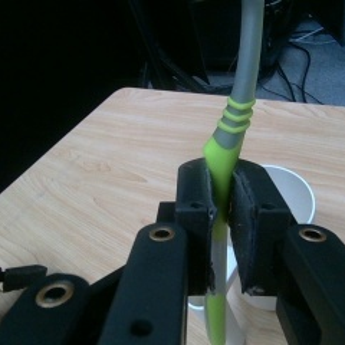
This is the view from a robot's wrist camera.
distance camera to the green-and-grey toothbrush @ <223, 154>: 94 millimeters
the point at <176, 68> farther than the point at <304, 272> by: 1428 millimeters
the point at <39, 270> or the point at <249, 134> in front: the point at <39, 270>
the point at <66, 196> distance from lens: 446 millimeters
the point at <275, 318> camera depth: 245 millimeters
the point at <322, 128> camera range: 375 millimeters
